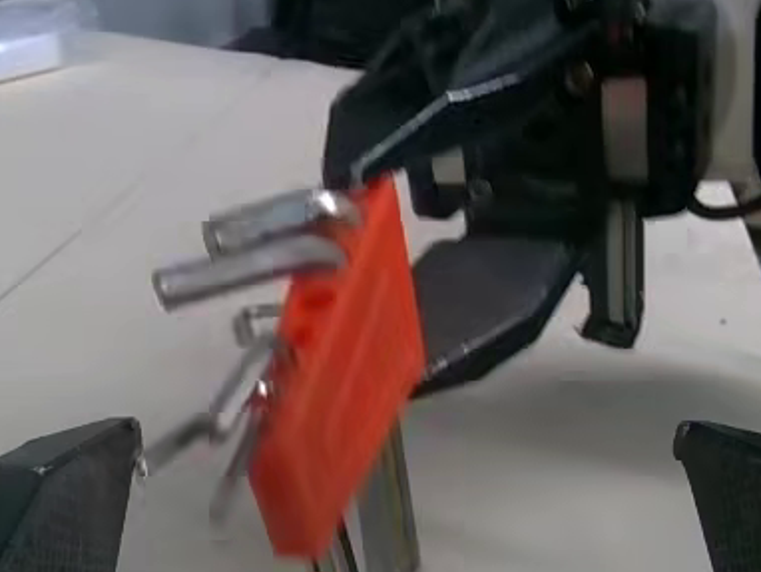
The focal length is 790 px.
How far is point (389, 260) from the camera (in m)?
0.106
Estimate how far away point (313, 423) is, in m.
0.090
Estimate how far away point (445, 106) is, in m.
0.129
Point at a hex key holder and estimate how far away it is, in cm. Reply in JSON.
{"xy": [343, 371], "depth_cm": 9.6}
